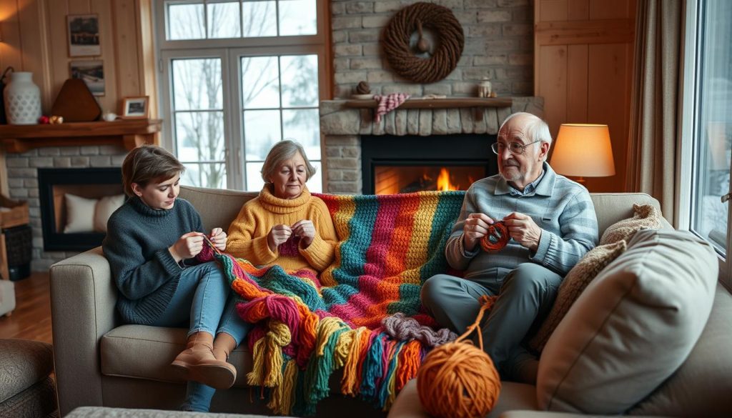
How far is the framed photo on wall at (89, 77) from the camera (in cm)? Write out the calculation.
Opposite edges: (96, 59), (96, 96)
Physical span ≈ 25.1 cm
Apparent span = 96 - 59 = 37 px
Focal length ≈ 700 px
Distance from the camera = focal length · physical span / apparent span = 700 · 25.1 / 37 = 474.9 cm
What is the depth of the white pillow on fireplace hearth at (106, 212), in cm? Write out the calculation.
Opposite edges: (118, 194), (95, 231)
Physical span ≈ 29.7 cm
Apparent span = √((118 - 95)² + (231 - 194)²) = 44 px
Distance from the camera = focal length · physical span / apparent span = 700 · 29.7 / 44 = 472.5 cm
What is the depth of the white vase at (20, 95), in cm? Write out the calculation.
Opposite edges: (22, 71), (22, 124)
Physical span ≈ 35.5 cm
Apparent span = 124 - 71 = 53 px
Distance from the camera = focal length · physical span / apparent span = 700 · 35.5 / 53 = 468.9 cm
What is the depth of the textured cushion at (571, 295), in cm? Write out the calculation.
Opposite edges: (623, 239), (530, 351)
Physical span ≈ 37.0 cm
Apparent span = √((623 - 530)² + (351 - 239)²) = 146 px
Distance from the camera = focal length · physical span / apparent span = 700 · 37.0 / 146 = 177.4 cm
